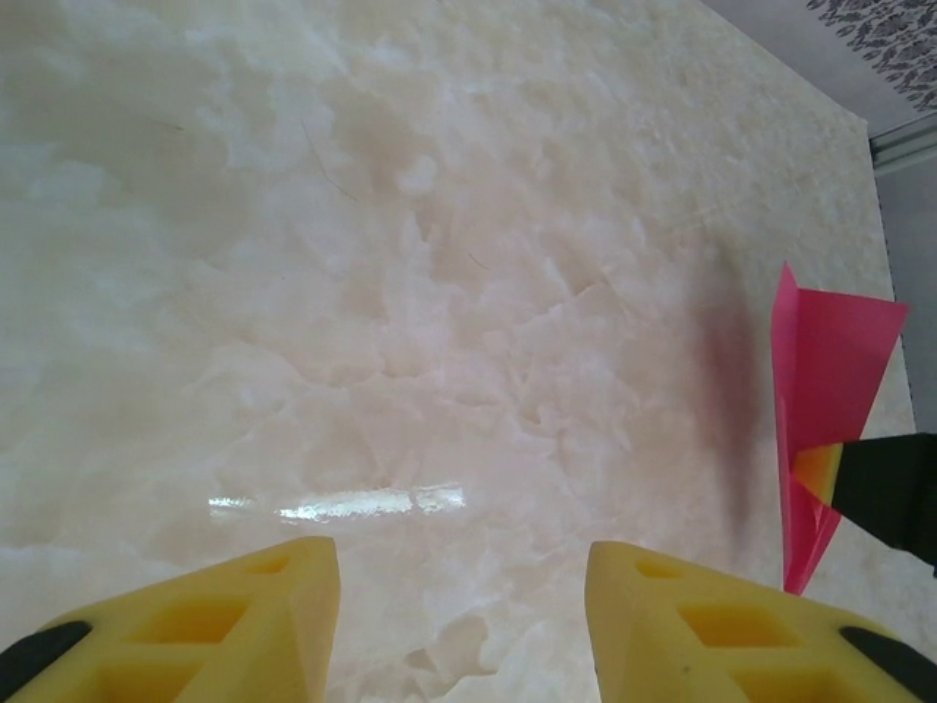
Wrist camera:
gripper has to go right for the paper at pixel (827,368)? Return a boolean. True
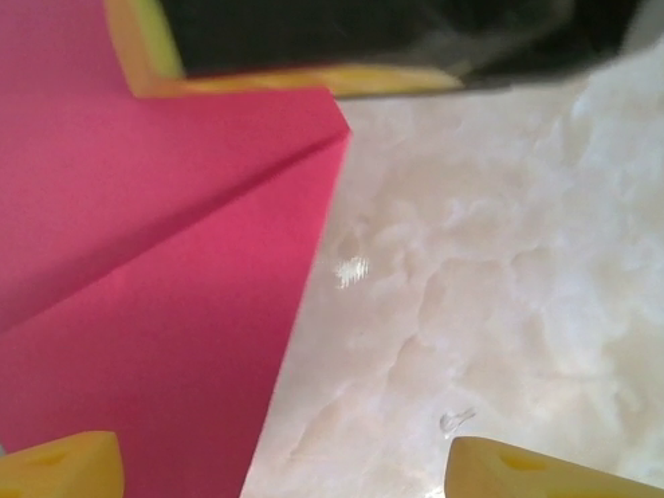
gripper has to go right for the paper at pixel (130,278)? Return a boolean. False
